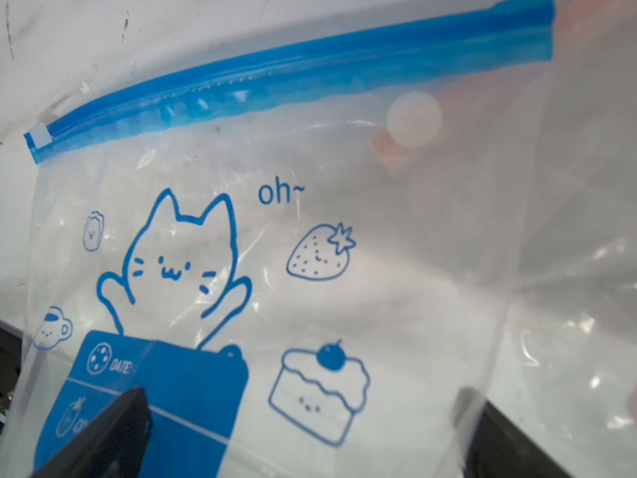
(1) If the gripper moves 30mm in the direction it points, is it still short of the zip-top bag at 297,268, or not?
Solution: yes
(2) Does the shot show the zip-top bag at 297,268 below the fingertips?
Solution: no
